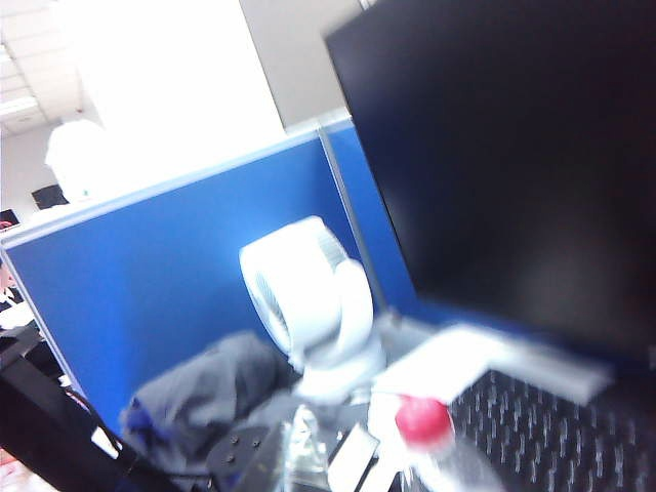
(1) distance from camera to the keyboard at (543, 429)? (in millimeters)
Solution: Looks like 478mm.
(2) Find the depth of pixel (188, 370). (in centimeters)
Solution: Roughly 67.7cm from the viewpoint.
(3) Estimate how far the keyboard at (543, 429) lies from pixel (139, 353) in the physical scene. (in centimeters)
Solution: 64.0cm
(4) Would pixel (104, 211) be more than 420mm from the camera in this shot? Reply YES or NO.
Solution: YES.
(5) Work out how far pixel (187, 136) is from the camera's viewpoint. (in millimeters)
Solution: Estimated at 1715mm.
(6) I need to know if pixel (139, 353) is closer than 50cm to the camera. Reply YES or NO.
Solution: NO.
